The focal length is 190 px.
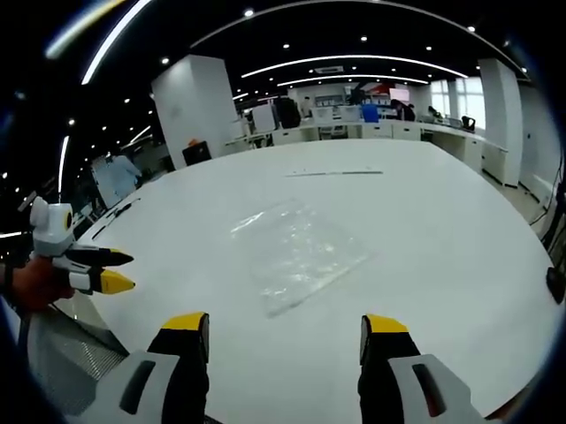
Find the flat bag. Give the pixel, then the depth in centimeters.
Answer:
(299, 253), 25.3 centimeters

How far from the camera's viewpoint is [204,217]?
401 millimetres

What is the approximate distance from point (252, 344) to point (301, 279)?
9.7 cm

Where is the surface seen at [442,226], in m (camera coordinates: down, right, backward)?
(0.003, 0.249, -0.211)

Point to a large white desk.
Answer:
(442, 221)

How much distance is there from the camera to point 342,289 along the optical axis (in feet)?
0.635

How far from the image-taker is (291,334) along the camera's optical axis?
16.6cm

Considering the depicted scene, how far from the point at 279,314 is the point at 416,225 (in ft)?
0.768

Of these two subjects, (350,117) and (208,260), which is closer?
(208,260)

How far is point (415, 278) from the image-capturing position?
172mm

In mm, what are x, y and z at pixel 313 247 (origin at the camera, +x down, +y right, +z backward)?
(33, 42, -255)

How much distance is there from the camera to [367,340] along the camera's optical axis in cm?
7.3

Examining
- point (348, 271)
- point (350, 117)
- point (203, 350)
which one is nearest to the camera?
point (203, 350)

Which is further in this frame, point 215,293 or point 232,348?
point 215,293

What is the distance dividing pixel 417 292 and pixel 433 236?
0.102m

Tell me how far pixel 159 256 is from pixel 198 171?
60.5 centimetres

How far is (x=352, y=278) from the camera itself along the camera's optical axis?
0.659 ft

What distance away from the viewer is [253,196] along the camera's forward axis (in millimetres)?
423

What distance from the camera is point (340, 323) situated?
0.162 meters
